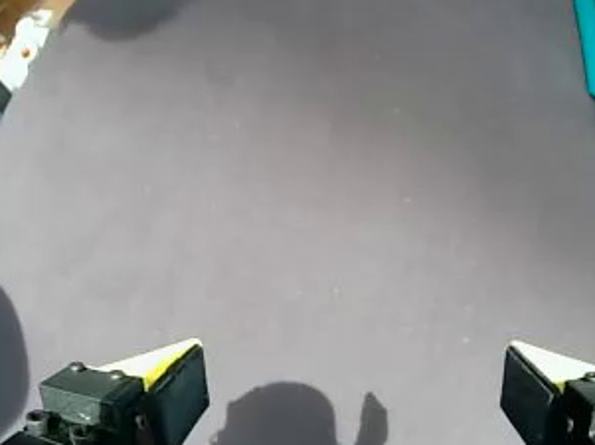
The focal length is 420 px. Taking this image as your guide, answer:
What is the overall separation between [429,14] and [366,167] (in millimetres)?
218

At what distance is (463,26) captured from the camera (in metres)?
0.421

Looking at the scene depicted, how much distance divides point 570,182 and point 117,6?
21.30 inches

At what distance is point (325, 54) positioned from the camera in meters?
0.394

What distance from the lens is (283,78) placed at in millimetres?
383

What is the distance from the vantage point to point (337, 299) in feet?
1.085

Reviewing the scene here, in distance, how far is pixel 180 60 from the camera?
1.255ft

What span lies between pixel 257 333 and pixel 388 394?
0.116 metres

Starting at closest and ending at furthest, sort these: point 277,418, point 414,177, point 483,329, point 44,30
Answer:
point 277,418, point 483,329, point 414,177, point 44,30

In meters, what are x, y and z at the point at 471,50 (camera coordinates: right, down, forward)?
(0.192, -0.194, 0.411)

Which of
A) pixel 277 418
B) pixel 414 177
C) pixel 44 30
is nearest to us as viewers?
pixel 277 418

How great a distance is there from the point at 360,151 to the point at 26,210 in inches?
12.59

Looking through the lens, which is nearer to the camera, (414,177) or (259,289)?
(259,289)

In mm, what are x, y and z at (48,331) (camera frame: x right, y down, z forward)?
(-218, 95, 306)

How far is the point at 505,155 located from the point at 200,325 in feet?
1.070

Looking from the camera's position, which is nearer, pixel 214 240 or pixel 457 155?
pixel 214 240

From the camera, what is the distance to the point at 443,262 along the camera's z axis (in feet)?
1.127

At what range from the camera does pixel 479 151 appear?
0.375m

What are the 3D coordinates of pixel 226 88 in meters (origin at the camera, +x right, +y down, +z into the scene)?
(-0.070, -0.125, 0.376)

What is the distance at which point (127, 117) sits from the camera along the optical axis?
1.189ft

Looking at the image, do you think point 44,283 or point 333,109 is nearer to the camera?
point 44,283

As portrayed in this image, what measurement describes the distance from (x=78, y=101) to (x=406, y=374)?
1.293 ft

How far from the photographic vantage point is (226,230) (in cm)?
34.0
